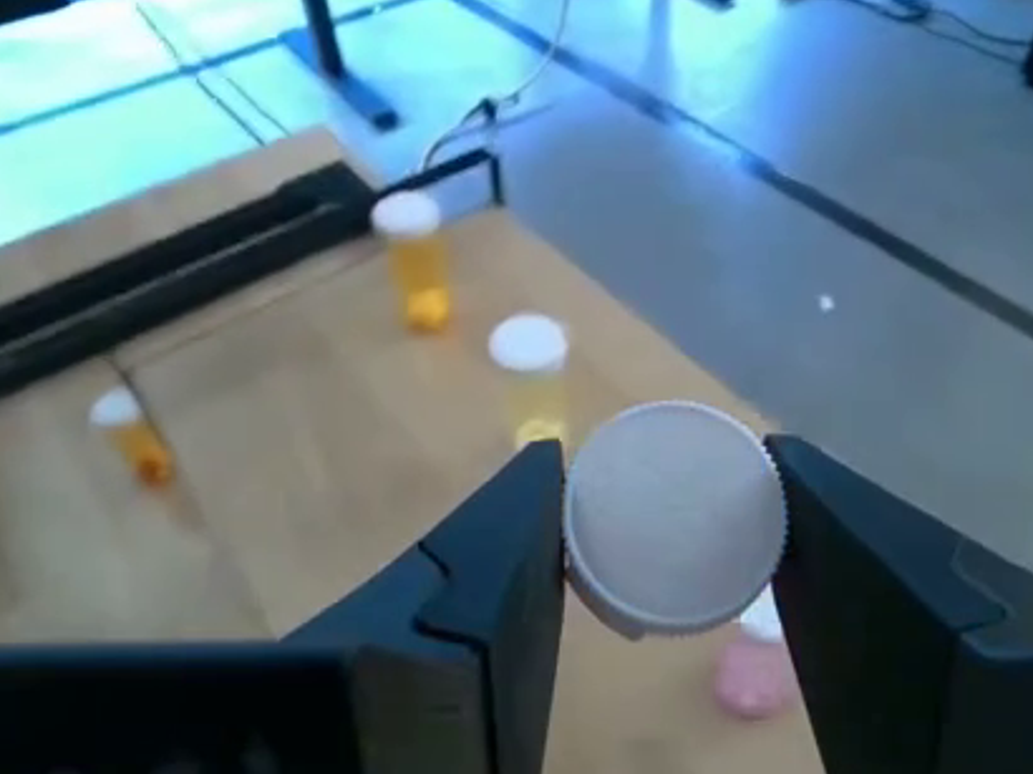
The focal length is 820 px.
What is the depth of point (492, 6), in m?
2.949
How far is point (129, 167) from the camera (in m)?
2.210
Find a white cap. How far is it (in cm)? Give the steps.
Pixel: (673, 518)
Edge pixels: (664, 400), (685, 634)
Span in pixels = sqrt((685 - 664)^2 + (634 - 400)^2) = 235 px
Physical span ≈ 2.6 cm
Depth = focal length * physical span / span in pixels = 820 * 2.6 / 235 = 9.1 cm
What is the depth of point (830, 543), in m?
0.080
